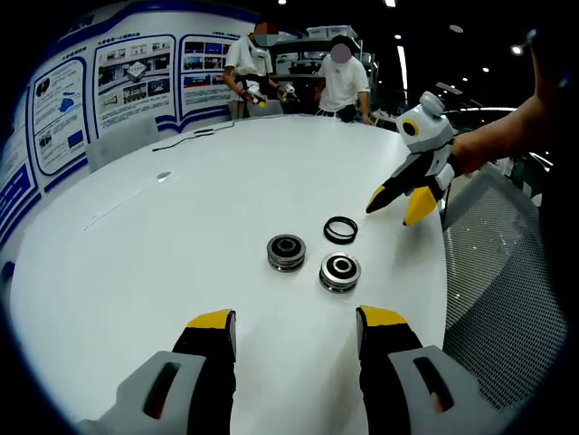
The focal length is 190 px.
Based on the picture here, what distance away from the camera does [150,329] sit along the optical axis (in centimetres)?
12.4

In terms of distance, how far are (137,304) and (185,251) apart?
0.300ft

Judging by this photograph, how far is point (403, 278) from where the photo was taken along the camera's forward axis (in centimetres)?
19.3

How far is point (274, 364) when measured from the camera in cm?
12.1

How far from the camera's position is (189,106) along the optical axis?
5.545ft

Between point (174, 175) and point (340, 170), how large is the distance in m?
0.402

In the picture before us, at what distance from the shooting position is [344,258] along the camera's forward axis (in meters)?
0.190

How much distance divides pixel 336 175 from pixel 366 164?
14.7cm

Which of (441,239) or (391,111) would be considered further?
(391,111)

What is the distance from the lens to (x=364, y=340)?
0.077 m

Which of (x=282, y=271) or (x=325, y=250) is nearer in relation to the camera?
(x=282, y=271)

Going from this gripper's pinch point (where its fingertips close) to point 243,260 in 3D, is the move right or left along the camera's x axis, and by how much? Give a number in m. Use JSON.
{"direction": "left", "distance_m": 0.059}

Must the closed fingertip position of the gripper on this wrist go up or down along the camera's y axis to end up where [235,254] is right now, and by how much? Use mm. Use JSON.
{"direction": "up", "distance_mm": 21}

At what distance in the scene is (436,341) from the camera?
124 millimetres

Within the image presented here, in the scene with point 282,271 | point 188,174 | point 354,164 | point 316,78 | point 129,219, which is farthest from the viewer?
point 316,78

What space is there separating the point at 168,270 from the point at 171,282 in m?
0.019

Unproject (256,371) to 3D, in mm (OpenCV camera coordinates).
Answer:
(-29, 116, 115)

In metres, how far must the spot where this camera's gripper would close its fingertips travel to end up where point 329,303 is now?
0.066

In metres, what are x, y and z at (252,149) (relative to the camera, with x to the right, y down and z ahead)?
(-0.123, -0.221, 0.543)

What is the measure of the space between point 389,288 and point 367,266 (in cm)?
3.8

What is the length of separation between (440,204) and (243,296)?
0.446m

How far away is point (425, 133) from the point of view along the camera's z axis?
0.628ft

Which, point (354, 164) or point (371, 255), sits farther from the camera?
point (354, 164)

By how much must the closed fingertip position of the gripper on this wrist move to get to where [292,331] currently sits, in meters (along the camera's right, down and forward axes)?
(-0.004, 0.035, 0.031)

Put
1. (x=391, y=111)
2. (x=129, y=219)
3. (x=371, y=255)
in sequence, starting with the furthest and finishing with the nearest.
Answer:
(x=391, y=111), (x=129, y=219), (x=371, y=255)

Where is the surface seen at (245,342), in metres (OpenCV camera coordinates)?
(-0.040, 0.100, 0.135)

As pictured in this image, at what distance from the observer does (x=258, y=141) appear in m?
0.615
